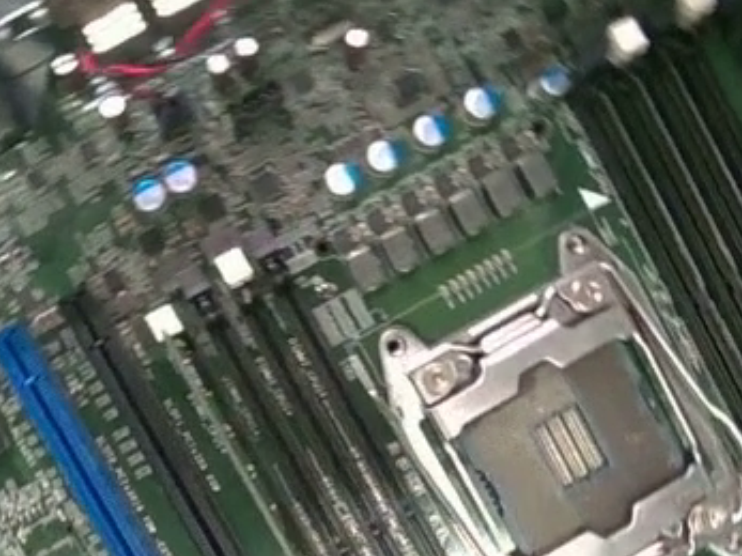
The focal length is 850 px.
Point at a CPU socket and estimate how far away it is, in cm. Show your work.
Position in the image: (561, 426)
Opposite edges: (452, 507), (689, 370)
Size in the image = √((689 − 452)² + (507 − 370)²) = 274 px
Actual size ≈ 7.5 cm
Depth = focal length × actual size / size in the image = 850 × 7.5 / 274 = 23.3 cm
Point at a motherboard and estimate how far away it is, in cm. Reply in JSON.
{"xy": [428, 315], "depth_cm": 22.6}
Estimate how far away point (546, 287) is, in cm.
22.3
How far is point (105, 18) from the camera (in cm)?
20.4
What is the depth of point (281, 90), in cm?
22.0
